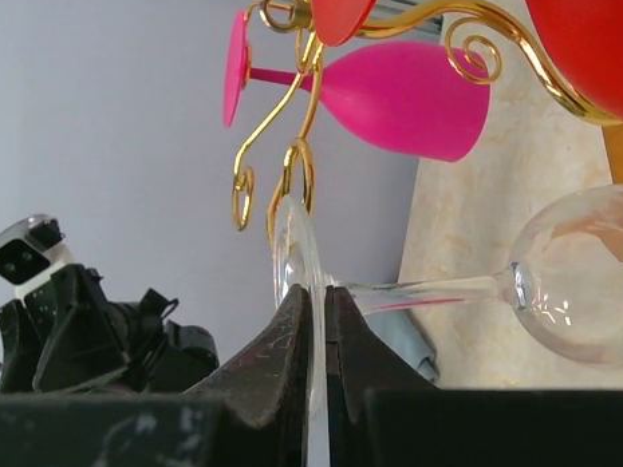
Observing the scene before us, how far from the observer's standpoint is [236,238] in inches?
33.54

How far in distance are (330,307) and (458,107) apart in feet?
0.848

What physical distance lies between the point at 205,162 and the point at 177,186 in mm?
56

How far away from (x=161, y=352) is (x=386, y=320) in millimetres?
398

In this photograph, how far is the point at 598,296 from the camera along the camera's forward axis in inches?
6.26

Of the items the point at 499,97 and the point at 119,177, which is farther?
the point at 119,177

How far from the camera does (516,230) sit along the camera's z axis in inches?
22.79

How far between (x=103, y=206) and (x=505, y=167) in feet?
1.864

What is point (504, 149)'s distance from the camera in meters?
0.613

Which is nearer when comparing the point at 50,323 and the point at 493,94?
the point at 50,323

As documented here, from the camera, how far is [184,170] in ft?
2.648

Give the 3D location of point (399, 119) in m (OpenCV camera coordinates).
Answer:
(0.059, -0.076, 0.344)

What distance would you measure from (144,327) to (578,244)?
44.4cm

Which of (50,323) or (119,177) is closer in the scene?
(50,323)

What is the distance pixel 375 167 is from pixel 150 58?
38.8 cm

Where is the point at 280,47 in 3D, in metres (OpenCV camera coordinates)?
(-0.047, -0.285, 0.800)

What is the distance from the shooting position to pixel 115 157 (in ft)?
2.555

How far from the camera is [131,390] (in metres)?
0.504

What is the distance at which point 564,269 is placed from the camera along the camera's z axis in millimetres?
165

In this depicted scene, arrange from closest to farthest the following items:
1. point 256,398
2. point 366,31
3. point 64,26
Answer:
1. point 256,398
2. point 366,31
3. point 64,26

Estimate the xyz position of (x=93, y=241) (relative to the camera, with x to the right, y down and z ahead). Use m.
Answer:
(-0.325, 0.012, 0.798)

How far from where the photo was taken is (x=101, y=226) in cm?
79.6

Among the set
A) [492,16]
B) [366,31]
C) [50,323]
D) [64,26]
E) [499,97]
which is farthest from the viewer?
[64,26]
